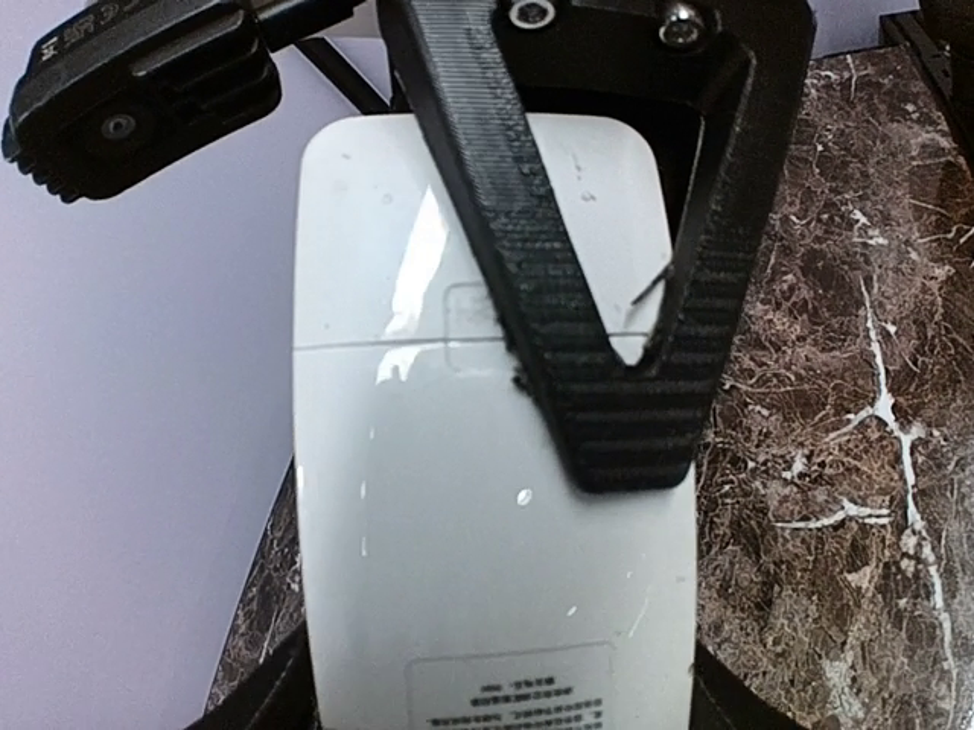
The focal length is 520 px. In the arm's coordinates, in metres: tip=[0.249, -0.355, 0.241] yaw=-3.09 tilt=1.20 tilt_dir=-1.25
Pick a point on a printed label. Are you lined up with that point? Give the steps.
Printed label: at (510, 694)
Spot straight below the gripper: (486, 643)
Offset right in the image ~ 0.018 m
Offset up in the image ~ -0.012 m
Image right, in the arm's axes = (cos(yaw), sin(yaw)) = (cos(-3.09), sin(-3.09)) = (-0.999, -0.052)
Image up, in the arm's axes = (-sin(yaw), cos(yaw)) = (0.052, -0.999)
Move = offset right * image right + offset up * image up = 0.018 * (-0.999, -0.052) + (-0.012) * (0.052, -0.999) = (-0.019, 0.011) m
Goal = tip + move = (0.249, -0.355) + (-0.019, 0.011) = (0.230, -0.344) m
Distance to move = sqrt((-0.019)**2 + 0.011**2) = 0.022 m
Lined up (within 0.02 m)? 0.022 >= 0.02, so no
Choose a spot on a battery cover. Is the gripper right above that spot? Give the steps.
Battery cover: at (457, 228)
Spot straight below the gripper: (486, 643)
Offset right in the image ~ 0.033 m (as if seen from straight overhead; perspective puts the point's pixel left of the landing spot)
Offset up in the image ~ 0.041 m
Image right, in the arm's axes = (cos(yaw), sin(yaw)) = (cos(-3.09), sin(-3.09)) = (-0.999, -0.052)
Image up, in the arm's axes = (-sin(yaw), cos(yaw)) = (0.052, -0.999)
Move = offset right * image right + offset up * image up = 0.033 * (-0.999, -0.052) + 0.041 * (0.052, -0.999) = (-0.031, -0.043) m
Goal = tip + move = (0.249, -0.355) + (-0.031, -0.043) = (0.218, -0.398) m
Distance to move = sqrt((-0.031)**2 + (-0.043)**2) = 0.053 m
Lined up (within 0.02 m)? 0.053 >= 0.02, so no
